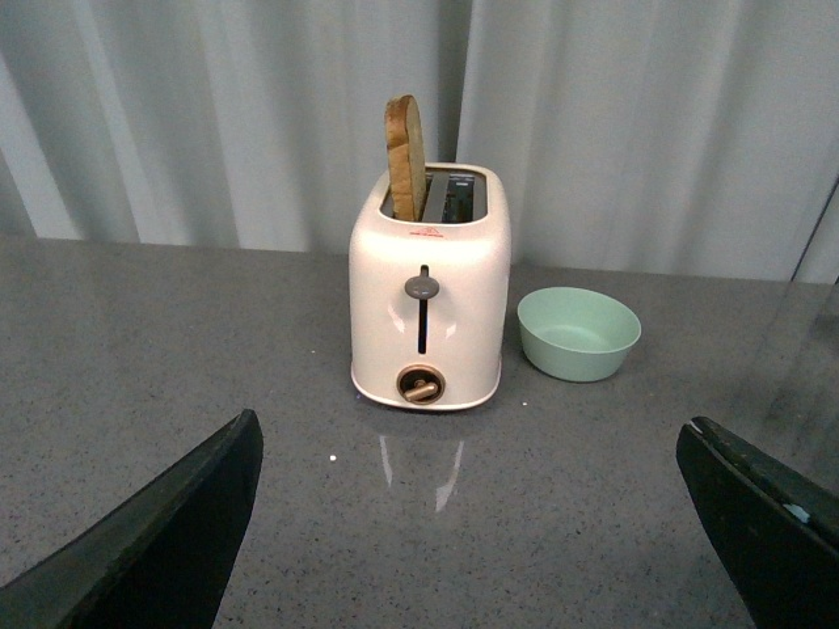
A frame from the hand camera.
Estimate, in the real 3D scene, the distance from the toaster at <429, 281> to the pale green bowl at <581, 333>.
The actual distance between the toaster at <429, 281> and the pale green bowl at <581, 333> is close to 26.6 cm.
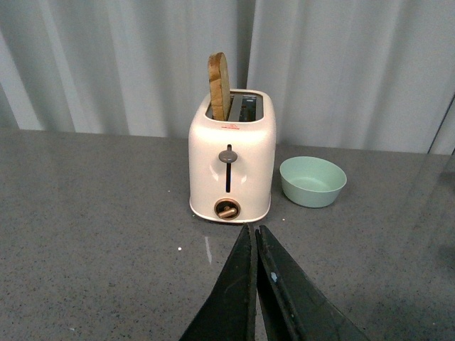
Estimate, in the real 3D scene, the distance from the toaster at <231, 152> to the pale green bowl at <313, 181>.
The actual distance between the toaster at <231, 152> and the pale green bowl at <313, 181> is close to 26.9 cm.
